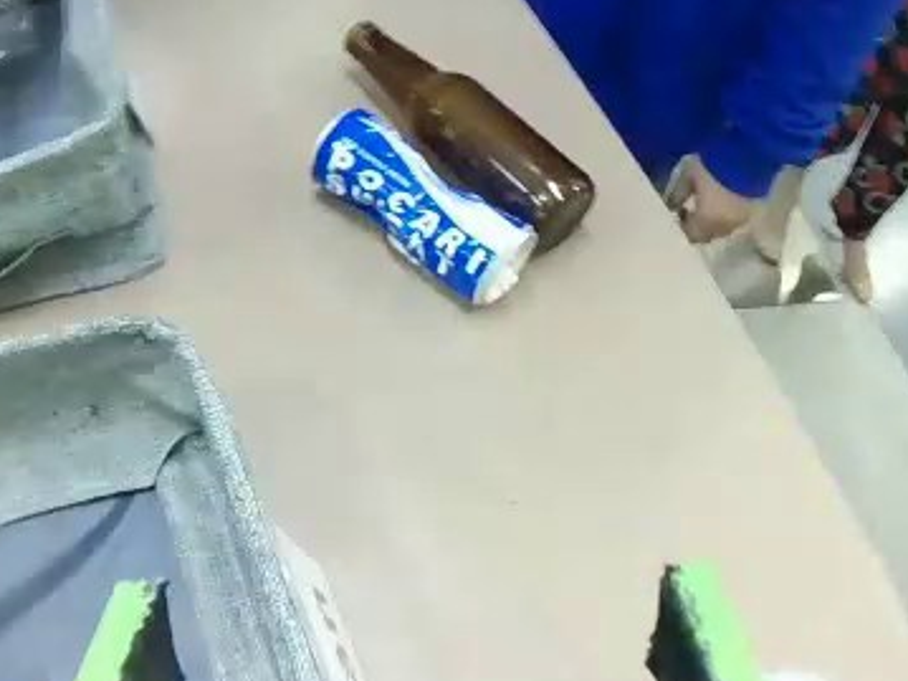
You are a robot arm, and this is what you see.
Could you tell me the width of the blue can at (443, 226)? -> 4.4 cm
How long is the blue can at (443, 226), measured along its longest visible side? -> 13.1 cm
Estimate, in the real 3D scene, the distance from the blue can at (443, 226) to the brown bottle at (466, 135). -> 7.0 cm
